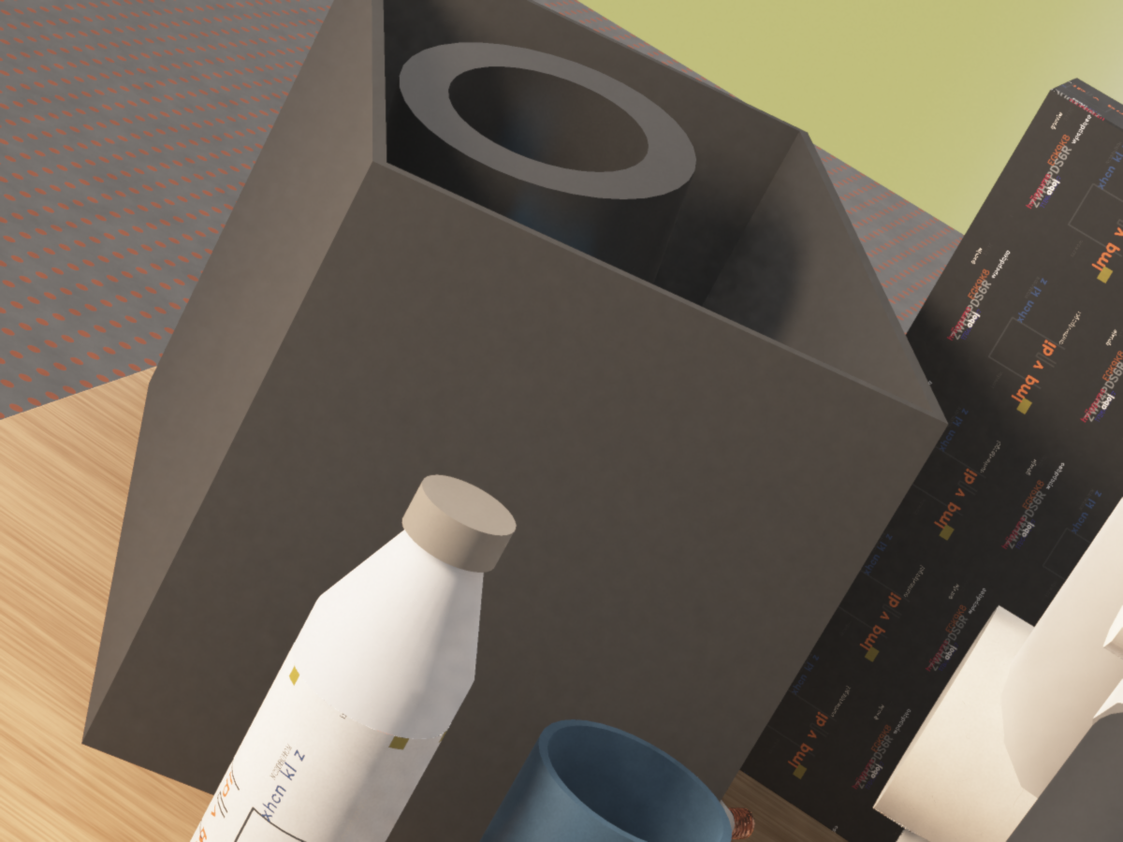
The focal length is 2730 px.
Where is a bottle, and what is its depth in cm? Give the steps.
Position in the image: (368, 682)
Edges: (295, 643), (448, 725)
Apparent size = √((448 - 295)² + (725 - 643)²) = 174 px
Actual size ≈ 5.0 cm
Distance from the camera = focal length × actual size / apparent size = 2730 × 5.0 / 174 = 78.4 cm
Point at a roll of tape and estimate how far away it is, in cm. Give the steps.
Position in the image: (548, 131)
Edges: (400, 74), (681, 203)
Apparent size = √((681 - 400)² + (203 - 74)²) = 309 px
Actual size ≈ 11.2 cm
Distance from the camera = focal length × actual size / apparent size = 2730 × 11.2 / 309 = 99.0 cm
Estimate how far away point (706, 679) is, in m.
0.890
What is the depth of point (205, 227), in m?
3.417
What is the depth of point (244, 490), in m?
0.852
